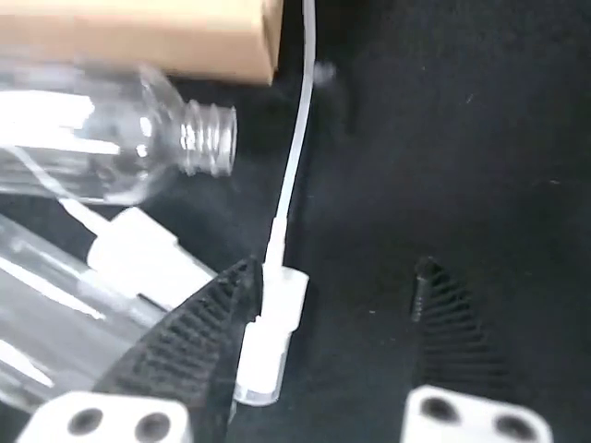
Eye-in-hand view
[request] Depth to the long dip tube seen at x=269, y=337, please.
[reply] From the viewpoint of this photo, the long dip tube seen at x=269, y=337 is 0.123 m away.
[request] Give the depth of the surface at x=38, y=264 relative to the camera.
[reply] The surface at x=38, y=264 lies at roughly 0.135 m from the camera.
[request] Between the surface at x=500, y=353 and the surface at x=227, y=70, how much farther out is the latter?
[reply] Compared with the surface at x=500, y=353, the surface at x=227, y=70 is farther from the lens by 0.027 m.
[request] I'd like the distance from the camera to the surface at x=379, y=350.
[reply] The surface at x=379, y=350 lies at roughly 0.142 m from the camera.
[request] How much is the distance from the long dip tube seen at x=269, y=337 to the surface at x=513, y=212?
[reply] The distance of the long dip tube seen at x=269, y=337 from the surface at x=513, y=212 is about 0.087 m.
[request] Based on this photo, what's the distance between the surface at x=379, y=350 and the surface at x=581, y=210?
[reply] In the real scene, the surface at x=379, y=350 and the surface at x=581, y=210 are separated by 0.079 m, point to point.
